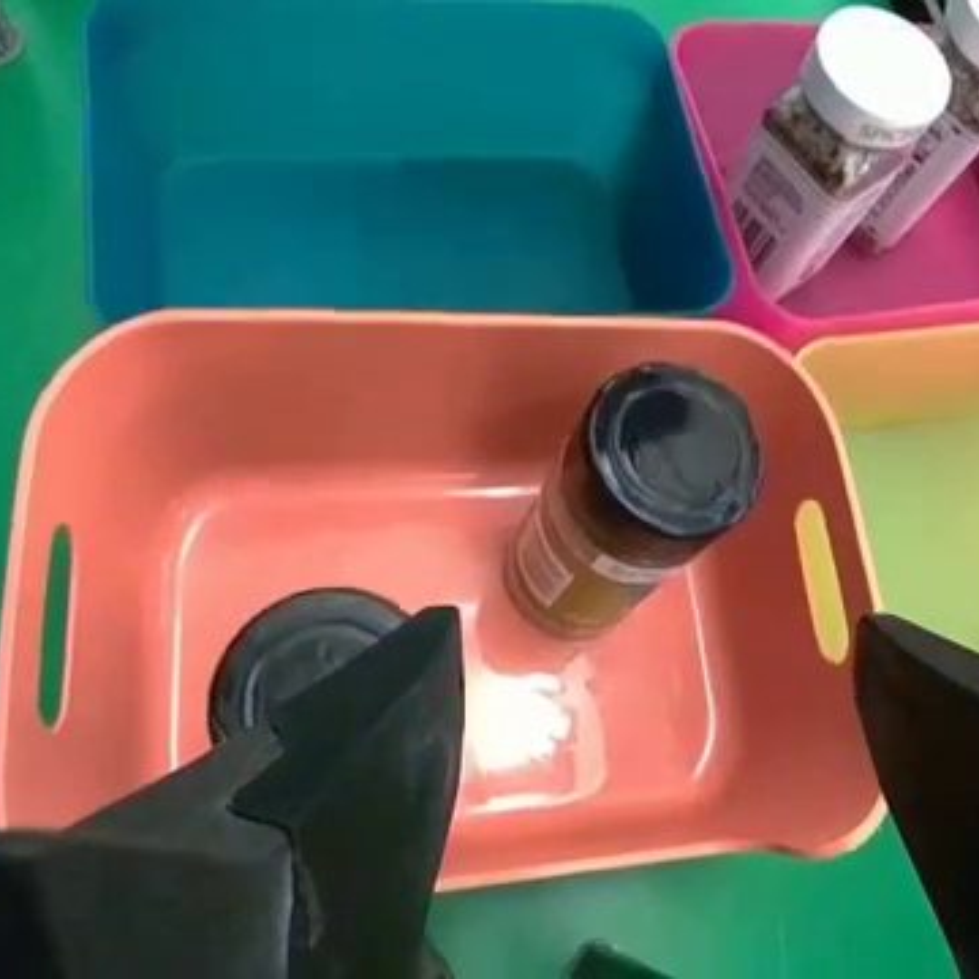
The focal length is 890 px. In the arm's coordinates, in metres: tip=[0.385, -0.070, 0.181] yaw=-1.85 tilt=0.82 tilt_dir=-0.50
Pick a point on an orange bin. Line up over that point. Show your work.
Orange bin: pixel (112, 433)
Going straight down, the gripper lands at: (481, 797)
Error right in the image ≈ -0.107 m
Error up in the image ≈ 0.080 m
Image right, in the arm's axes = (cos(yaw), sin(yaw)) = (cos(-1.85), sin(-1.85)) = (-0.276, -0.961)
Image up, in the arm's axes = (-sin(yaw), cos(yaw)) = (0.961, -0.276)
Move = error right * image right + error up * image up = -0.107 * (-0.276, -0.961) + 0.080 * (0.961, -0.276) = (0.106, 0.081) m
New position = tip + move = (0.385, -0.070) + (0.106, 0.081) = (0.491, 0.011) m
Distance to move = sqrt(0.106^2 + 0.081^2) = 0.133 m
Lined up to begin with (within 0.02 m)? 0.133 >= 0.02, so no
